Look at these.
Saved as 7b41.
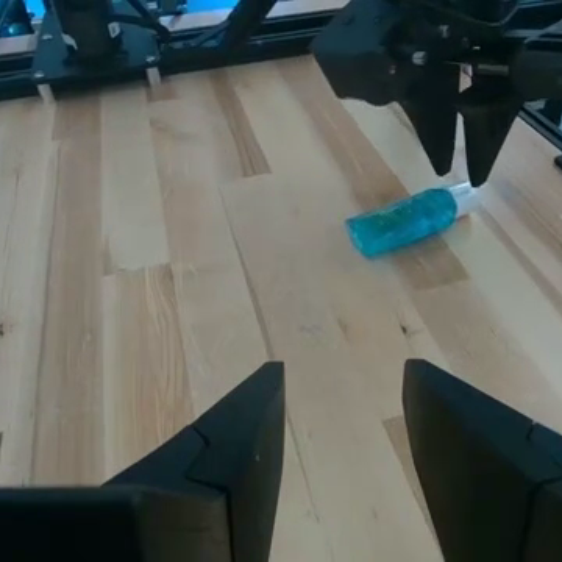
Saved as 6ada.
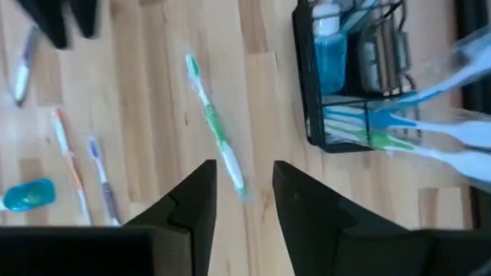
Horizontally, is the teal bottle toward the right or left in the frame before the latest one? right
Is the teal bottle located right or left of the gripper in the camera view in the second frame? left
